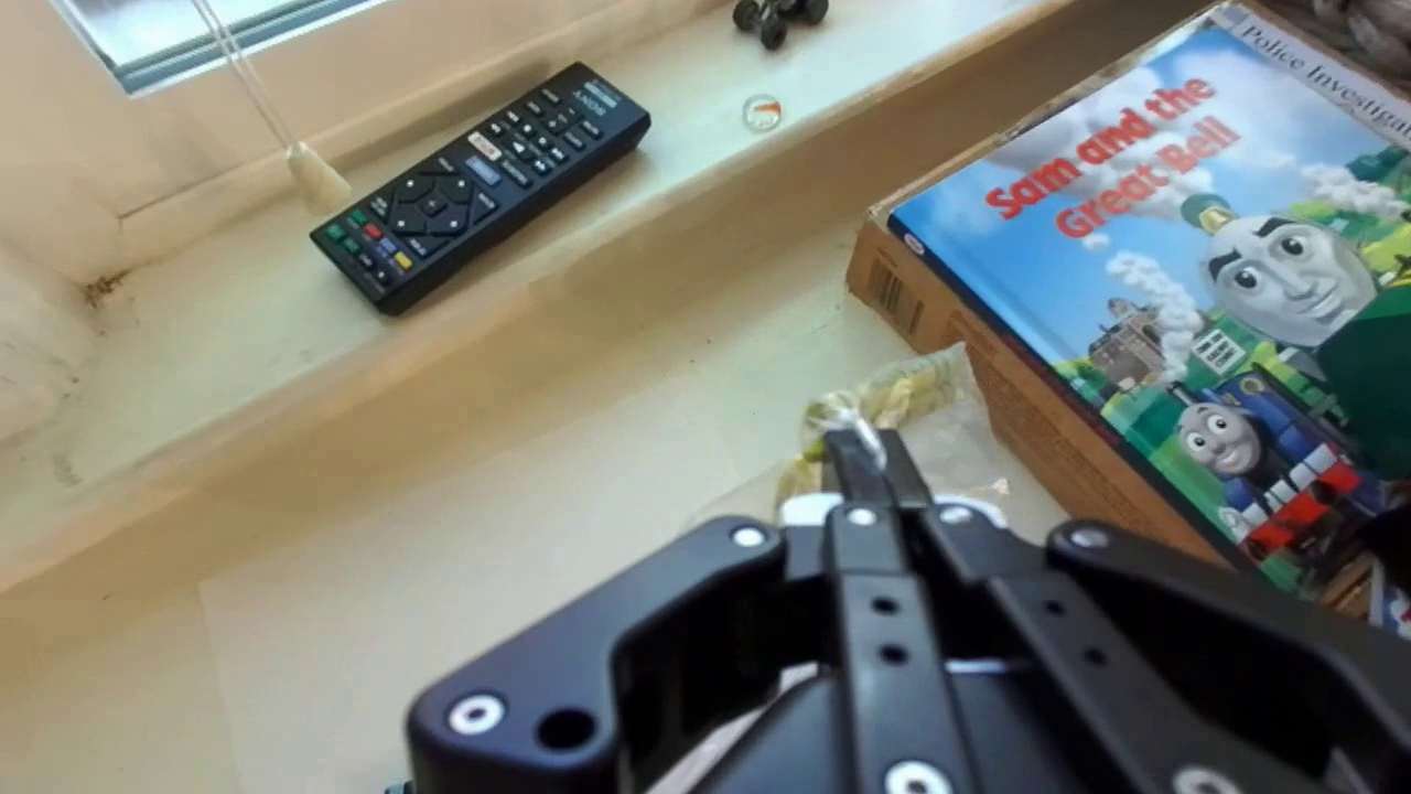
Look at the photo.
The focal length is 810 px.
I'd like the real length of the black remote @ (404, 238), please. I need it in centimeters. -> 13 cm
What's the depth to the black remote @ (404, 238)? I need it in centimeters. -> 30 cm
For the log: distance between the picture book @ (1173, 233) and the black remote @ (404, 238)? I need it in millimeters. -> 301 mm
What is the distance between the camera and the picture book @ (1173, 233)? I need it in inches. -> 13 in
